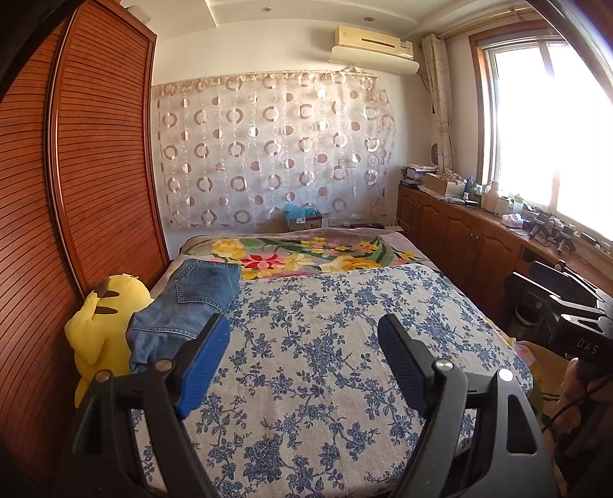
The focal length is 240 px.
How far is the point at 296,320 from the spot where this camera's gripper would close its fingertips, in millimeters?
323

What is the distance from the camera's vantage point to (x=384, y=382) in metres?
0.302

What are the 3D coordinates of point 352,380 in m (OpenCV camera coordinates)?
(0.070, 0.186, 0.310)

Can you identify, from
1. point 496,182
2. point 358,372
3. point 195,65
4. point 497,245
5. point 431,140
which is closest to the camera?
point 358,372

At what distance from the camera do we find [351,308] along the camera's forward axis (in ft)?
1.536

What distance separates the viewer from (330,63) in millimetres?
1673

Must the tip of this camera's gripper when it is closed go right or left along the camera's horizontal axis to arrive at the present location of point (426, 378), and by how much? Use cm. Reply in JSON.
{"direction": "right", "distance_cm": 4.3}

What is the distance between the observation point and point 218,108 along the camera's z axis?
171.4cm

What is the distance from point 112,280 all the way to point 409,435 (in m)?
0.865

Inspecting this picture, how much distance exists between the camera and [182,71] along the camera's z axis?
1491 millimetres

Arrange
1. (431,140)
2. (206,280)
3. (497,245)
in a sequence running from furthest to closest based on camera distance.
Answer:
(431,140)
(497,245)
(206,280)

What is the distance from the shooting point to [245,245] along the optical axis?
1398 millimetres

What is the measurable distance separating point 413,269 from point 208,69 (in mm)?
2326

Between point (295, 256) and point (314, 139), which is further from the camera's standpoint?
point (314, 139)

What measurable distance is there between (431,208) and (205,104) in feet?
7.235

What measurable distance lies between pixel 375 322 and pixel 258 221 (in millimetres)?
1929

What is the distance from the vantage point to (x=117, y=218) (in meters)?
0.777

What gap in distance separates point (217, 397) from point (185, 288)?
226 millimetres

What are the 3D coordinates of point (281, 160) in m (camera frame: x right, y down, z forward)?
(-0.211, -0.859, 2.021)

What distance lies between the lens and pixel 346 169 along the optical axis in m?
2.115

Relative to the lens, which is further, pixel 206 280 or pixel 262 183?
pixel 262 183

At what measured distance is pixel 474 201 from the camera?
60.59 inches

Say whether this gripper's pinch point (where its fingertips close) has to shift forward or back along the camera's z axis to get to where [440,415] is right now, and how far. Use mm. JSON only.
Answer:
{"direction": "back", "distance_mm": 82}

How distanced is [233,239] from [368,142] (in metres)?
1.546

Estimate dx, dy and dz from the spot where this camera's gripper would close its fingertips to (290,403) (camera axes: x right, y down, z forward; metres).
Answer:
(-0.019, 0.169, 0.146)

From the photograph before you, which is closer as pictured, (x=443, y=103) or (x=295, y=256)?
(x=295, y=256)

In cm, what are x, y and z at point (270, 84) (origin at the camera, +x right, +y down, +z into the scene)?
(-30.7, -152.1, 169.7)
